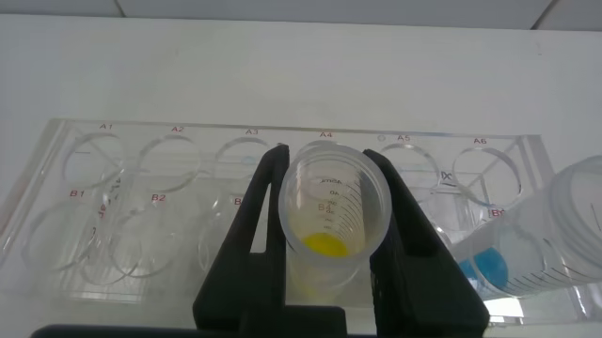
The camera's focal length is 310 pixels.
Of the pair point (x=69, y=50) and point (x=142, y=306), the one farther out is point (x=69, y=50).
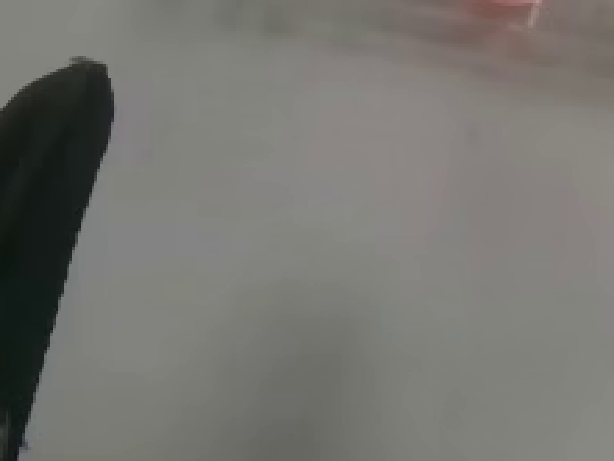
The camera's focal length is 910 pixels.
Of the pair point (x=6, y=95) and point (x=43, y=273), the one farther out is point (x=6, y=95).
